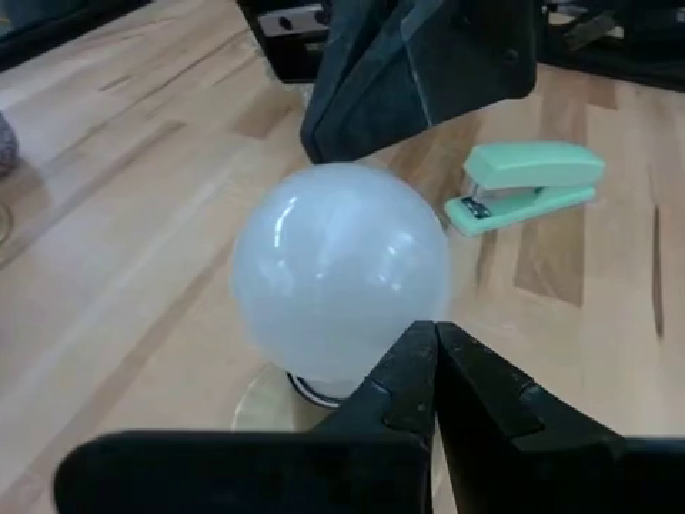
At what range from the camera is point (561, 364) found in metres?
0.236

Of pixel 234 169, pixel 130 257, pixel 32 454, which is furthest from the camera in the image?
pixel 234 169

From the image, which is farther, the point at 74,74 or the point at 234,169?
the point at 74,74

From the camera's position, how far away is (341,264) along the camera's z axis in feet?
0.385

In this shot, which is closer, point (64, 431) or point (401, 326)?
point (401, 326)

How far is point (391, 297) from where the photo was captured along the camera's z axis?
117 mm

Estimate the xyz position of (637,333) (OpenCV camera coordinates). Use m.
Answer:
(0.168, 0.044, 0.250)

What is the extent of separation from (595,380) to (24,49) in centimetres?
54.2

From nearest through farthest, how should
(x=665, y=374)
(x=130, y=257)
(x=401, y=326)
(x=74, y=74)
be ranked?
(x=401, y=326) < (x=665, y=374) < (x=130, y=257) < (x=74, y=74)

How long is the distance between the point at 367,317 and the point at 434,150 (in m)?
0.281

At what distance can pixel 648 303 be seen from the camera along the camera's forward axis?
26.6 cm

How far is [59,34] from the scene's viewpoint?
0.477 m

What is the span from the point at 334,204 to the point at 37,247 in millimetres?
241

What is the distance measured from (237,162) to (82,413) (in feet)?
0.654

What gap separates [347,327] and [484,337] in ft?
0.496

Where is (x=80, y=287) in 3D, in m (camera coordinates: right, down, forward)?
(-0.144, 0.017, 0.265)

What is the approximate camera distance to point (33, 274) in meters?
0.272

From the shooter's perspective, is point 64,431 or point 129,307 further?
point 129,307

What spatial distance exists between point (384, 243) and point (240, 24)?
1.654ft

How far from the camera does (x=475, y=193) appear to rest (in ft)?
0.970

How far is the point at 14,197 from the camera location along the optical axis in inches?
12.48

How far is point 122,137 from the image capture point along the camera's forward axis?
36.8 centimetres

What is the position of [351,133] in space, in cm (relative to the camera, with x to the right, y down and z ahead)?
(0.3, -3.4, 12.8)
